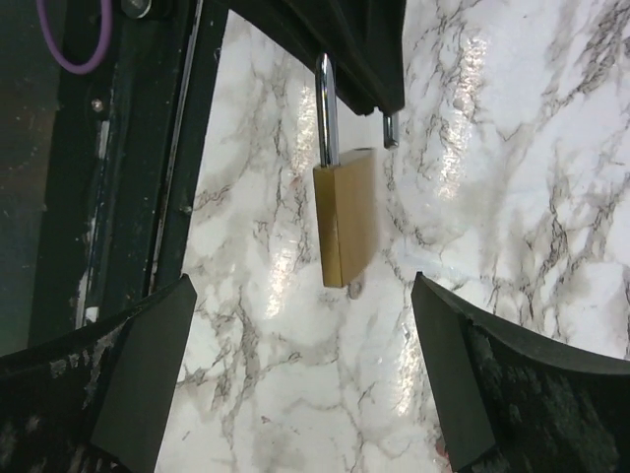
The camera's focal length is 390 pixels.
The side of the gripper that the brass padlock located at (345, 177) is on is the right.
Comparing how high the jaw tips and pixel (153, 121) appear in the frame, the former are lower.
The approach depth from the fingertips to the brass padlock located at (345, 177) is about 37 mm.
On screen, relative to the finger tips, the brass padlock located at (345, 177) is higher.
